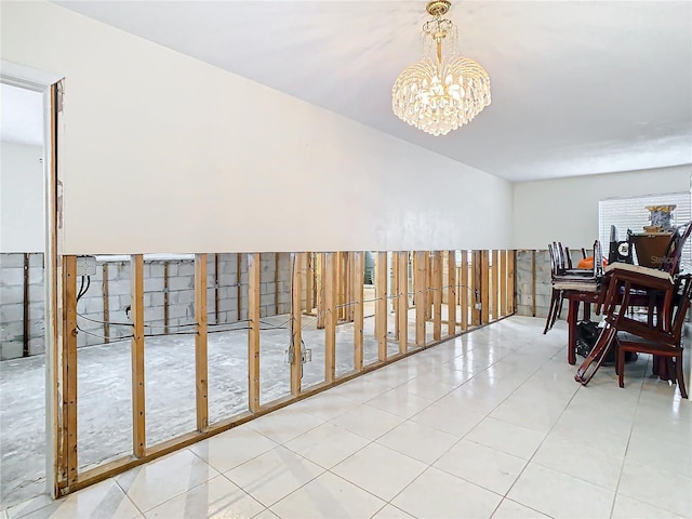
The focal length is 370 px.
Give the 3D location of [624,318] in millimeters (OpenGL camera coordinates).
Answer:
(2589, -548, -3432)

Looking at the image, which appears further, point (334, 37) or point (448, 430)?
point (448, 430)

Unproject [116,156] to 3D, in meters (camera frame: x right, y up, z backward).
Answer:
(-1.33, 0.60, -2.13)

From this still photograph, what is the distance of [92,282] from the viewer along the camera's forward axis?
17.3 feet

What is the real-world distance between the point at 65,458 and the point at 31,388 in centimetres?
223

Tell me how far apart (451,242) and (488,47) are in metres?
3.23

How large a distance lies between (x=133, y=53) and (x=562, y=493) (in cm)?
342

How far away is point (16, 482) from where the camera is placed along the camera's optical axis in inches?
82.4

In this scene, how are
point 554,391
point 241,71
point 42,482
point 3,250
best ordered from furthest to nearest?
point 3,250 > point 554,391 > point 241,71 > point 42,482

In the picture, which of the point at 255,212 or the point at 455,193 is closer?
the point at 255,212

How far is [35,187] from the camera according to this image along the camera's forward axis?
16.5 feet

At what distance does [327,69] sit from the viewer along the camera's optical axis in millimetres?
2592

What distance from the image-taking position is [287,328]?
604cm

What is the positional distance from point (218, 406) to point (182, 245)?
147cm

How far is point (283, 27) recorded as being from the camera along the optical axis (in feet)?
6.88

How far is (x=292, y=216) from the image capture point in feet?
10.1

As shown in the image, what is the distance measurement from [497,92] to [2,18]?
311cm

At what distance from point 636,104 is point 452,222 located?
2429 mm

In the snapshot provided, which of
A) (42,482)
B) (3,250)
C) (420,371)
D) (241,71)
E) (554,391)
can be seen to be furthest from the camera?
(3,250)

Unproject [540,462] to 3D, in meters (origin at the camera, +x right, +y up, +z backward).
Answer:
(1.16, -1.21, -2.21)

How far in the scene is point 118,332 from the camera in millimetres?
5426

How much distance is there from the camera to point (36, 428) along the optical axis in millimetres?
2742

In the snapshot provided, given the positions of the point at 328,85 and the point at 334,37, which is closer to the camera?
the point at 334,37
